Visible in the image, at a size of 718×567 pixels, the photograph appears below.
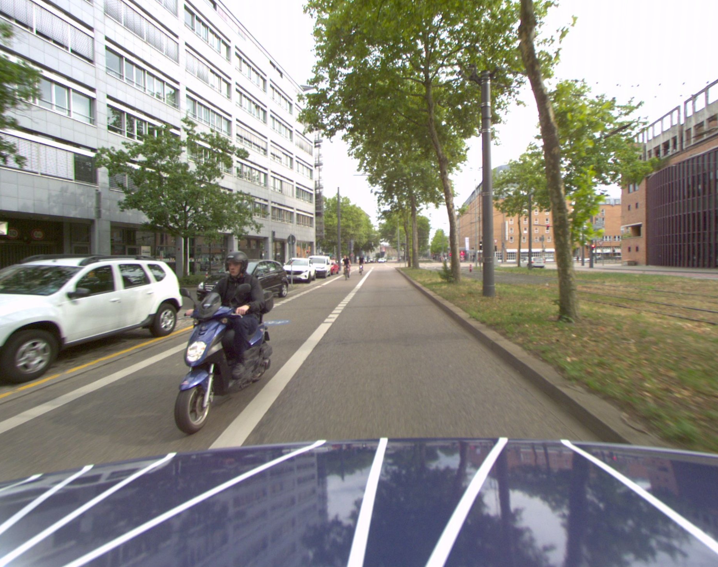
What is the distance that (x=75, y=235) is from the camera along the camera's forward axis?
2282 centimetres

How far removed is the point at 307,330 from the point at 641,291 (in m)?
14.3

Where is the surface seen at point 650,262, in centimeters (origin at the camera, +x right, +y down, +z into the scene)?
(3873, -272, 4379)

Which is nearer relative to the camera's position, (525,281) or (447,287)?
(447,287)

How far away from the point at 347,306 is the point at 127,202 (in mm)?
14113

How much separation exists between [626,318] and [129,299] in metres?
10.6

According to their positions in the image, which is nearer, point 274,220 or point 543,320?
point 543,320

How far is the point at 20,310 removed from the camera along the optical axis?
517 centimetres

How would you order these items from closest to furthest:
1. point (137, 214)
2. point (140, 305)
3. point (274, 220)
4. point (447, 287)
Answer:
1. point (140, 305)
2. point (447, 287)
3. point (137, 214)
4. point (274, 220)

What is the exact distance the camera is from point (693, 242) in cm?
3379

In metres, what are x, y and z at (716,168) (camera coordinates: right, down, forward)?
(34.51, -10.96, 30.86)

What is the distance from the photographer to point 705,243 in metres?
32.6

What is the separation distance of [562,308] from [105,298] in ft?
26.1

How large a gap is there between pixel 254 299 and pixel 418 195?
116ft

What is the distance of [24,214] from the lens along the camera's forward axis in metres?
17.0

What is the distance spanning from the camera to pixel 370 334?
7814 mm

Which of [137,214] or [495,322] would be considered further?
[137,214]

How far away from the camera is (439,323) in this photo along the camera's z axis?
852cm

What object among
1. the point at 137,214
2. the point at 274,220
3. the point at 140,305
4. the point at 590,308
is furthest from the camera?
the point at 274,220

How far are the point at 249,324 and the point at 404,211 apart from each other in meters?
35.1

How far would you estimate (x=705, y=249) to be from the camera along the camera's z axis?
3264 cm

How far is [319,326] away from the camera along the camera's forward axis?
879 cm

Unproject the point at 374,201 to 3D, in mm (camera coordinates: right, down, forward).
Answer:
(1711, -8395, 35478)
